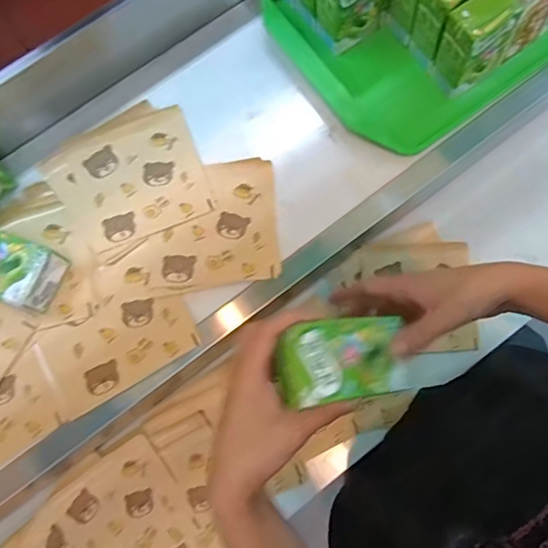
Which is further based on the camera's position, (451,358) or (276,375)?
(451,358)

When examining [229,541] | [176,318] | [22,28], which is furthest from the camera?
[22,28]

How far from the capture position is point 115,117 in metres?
0.618

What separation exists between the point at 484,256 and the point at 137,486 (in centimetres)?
52.7

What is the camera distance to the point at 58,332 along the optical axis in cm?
57.2

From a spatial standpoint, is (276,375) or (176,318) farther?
(176,318)

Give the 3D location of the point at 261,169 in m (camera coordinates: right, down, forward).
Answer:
(-0.012, -0.120, 0.588)

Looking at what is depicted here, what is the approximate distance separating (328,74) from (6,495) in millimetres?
577

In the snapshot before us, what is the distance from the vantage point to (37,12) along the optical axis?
5.279 ft

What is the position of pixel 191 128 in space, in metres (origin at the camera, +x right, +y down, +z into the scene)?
(-0.094, -0.170, 0.606)

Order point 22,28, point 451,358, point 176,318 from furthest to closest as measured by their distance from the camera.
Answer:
point 22,28 > point 451,358 > point 176,318

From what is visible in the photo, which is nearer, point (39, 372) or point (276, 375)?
point (276, 375)

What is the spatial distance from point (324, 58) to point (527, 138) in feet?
0.985

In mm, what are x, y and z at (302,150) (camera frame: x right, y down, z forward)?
(34, -143, 586)

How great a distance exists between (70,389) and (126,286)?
0.120 metres

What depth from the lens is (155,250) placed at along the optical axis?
578mm

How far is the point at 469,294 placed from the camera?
1.355 feet

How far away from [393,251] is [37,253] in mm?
419

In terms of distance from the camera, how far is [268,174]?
0.585 meters

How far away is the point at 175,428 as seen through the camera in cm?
64.2

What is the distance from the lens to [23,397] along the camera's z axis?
0.560m

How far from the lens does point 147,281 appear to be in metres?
0.572

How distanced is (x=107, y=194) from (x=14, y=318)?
0.168 meters
